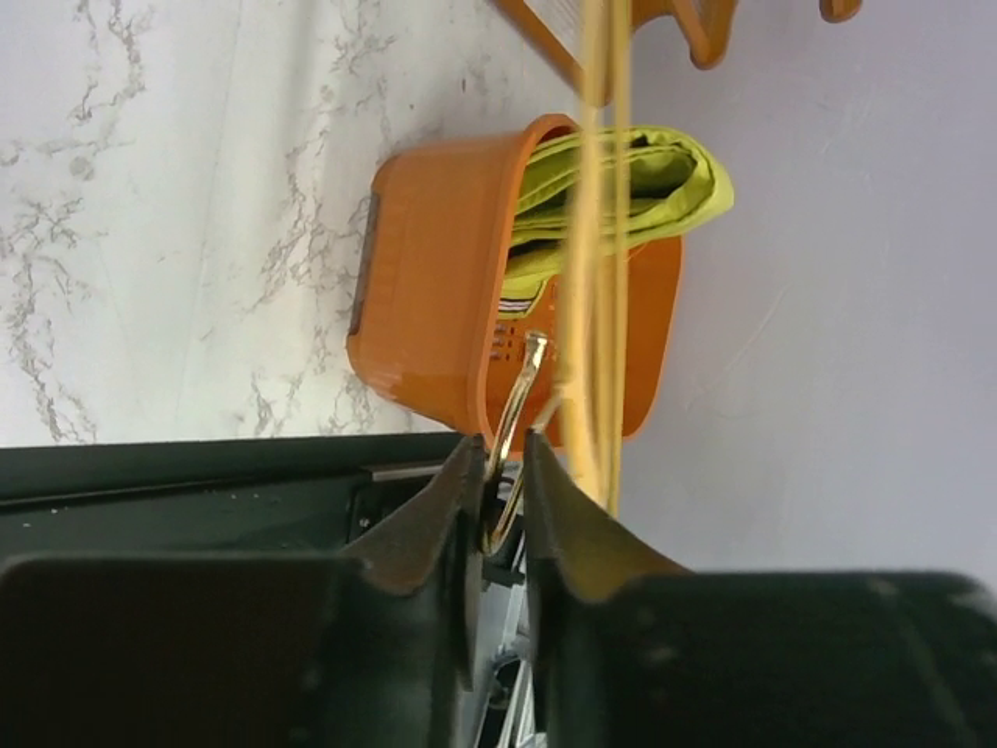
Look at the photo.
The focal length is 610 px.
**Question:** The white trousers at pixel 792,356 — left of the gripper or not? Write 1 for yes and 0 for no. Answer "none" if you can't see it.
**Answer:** none

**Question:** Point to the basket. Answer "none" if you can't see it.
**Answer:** 422,281

